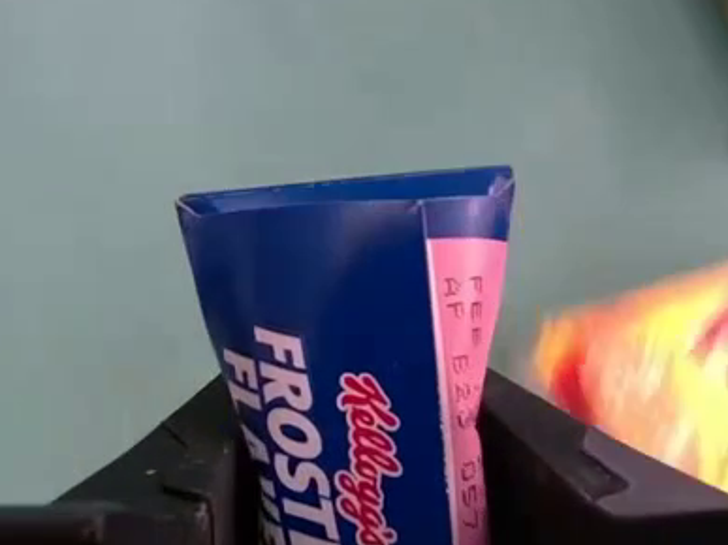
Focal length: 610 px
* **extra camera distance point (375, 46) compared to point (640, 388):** 3in
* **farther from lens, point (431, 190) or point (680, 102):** Point (680, 102)
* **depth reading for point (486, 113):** 11in
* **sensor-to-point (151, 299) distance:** 10in
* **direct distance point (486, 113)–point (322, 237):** 9in
